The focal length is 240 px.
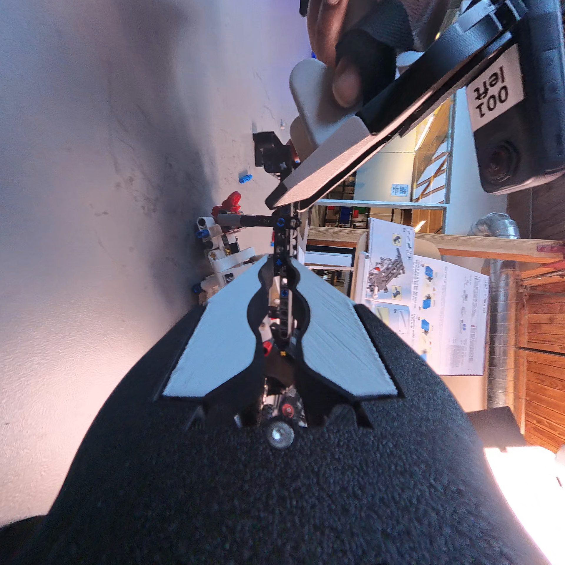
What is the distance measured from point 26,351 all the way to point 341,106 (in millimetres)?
180

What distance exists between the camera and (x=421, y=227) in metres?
4.815

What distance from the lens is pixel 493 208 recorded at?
11.647 feet

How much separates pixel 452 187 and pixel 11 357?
481.1 centimetres

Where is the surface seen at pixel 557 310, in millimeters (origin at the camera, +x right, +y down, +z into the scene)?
(3401, 352, 2935)

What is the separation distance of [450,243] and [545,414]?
2557 millimetres

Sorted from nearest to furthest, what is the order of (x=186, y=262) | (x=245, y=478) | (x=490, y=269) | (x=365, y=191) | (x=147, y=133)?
(x=245, y=478)
(x=147, y=133)
(x=186, y=262)
(x=490, y=269)
(x=365, y=191)

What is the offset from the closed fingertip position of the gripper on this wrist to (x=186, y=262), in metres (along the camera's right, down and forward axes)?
(-0.067, 0.000, 0.014)

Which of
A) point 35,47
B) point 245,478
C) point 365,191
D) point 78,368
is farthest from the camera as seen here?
point 365,191

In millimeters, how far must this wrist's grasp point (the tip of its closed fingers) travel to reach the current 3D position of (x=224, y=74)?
159

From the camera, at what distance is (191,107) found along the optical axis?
0.504ft

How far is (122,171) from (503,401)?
3.694 metres

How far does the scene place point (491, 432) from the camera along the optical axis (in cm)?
50.4

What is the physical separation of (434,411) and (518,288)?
3.773 metres

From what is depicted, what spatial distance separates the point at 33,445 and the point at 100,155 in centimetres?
11.7

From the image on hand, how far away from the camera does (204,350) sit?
2.99 inches

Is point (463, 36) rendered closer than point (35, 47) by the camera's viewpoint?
No

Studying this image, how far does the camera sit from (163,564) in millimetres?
36

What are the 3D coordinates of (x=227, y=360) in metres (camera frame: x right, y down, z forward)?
(-0.017, 0.024, 0.073)

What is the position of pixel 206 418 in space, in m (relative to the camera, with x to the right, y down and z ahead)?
(-0.020, 0.035, 0.061)

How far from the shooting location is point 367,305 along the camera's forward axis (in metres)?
0.539

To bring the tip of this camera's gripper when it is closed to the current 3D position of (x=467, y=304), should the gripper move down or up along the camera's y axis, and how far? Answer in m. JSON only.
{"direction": "down", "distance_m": 0.074}

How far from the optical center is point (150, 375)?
68 millimetres

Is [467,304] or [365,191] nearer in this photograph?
[467,304]

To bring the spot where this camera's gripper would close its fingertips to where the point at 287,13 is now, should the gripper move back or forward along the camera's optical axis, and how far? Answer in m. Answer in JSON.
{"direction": "forward", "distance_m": 0.164}

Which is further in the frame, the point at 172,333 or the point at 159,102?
the point at 159,102

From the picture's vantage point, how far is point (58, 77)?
8.3 centimetres
